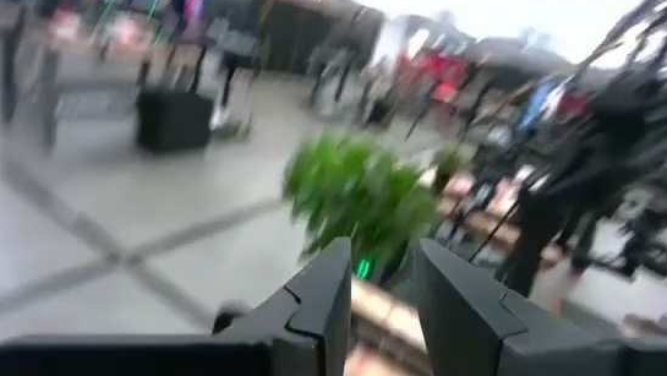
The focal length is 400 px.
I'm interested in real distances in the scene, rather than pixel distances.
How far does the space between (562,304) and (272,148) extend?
328.0cm

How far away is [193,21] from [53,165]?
183.3cm

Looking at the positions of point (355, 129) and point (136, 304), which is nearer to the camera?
point (136, 304)

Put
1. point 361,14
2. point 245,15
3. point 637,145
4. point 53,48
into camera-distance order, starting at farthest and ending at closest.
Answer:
point 361,14, point 245,15, point 53,48, point 637,145

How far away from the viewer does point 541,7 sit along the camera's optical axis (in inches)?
164.93

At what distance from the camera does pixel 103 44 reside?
3.070m

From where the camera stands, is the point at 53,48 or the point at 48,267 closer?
the point at 48,267

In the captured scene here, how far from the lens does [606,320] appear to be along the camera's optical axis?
9.213ft

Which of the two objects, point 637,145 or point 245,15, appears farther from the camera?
point 245,15

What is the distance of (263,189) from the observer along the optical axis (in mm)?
3570

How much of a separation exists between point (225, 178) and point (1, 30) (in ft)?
6.407

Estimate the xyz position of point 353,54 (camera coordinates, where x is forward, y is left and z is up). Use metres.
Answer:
(5.272, -0.265, 1.775)

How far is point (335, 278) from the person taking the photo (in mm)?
79

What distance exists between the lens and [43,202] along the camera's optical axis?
2.506 metres

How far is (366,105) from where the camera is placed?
5.409 meters

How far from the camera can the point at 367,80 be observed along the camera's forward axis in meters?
5.317

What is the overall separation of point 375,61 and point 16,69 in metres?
3.705

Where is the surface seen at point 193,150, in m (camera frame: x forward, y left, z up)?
(3.797, 1.308, 0.357)

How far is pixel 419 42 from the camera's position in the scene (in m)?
4.885

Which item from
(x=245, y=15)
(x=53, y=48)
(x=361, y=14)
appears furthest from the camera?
(x=361, y=14)

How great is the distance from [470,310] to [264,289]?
7.619 feet

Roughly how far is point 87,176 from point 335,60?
3.422m

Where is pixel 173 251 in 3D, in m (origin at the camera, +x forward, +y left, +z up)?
(2.400, 0.950, -0.379)
